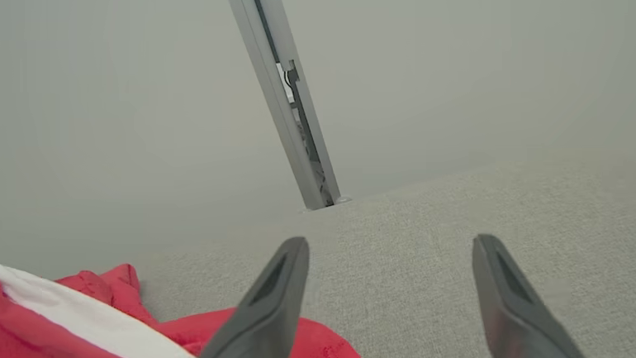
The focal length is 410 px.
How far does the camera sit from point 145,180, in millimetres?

Estimated at 745 millimetres.

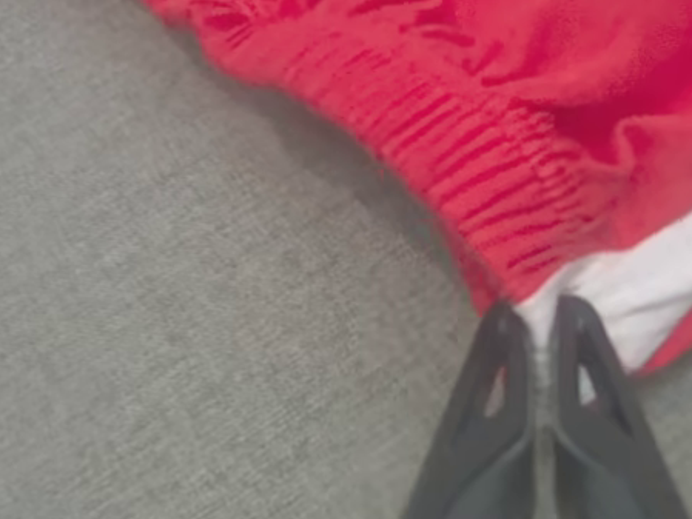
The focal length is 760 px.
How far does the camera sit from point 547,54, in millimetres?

Estimated at 133 millimetres.

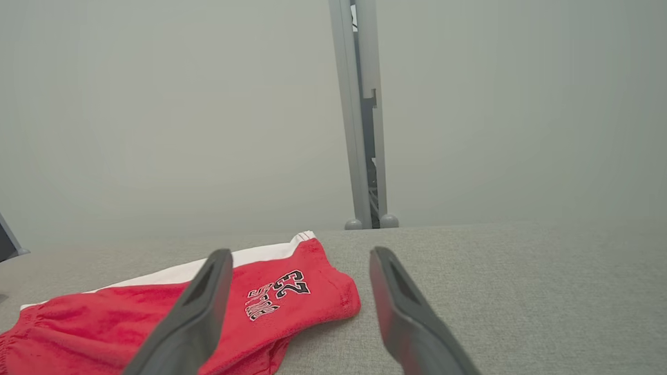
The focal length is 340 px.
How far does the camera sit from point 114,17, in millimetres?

Estimated at 620 millimetres.

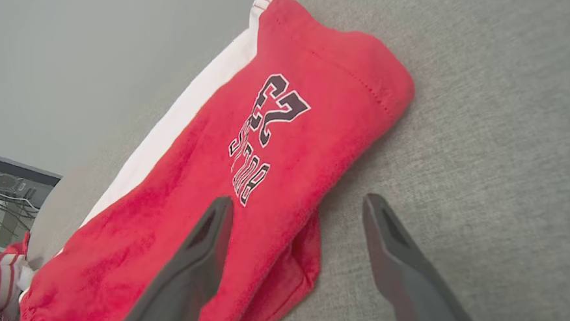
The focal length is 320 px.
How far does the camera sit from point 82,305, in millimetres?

Estimated at 198 millimetres.

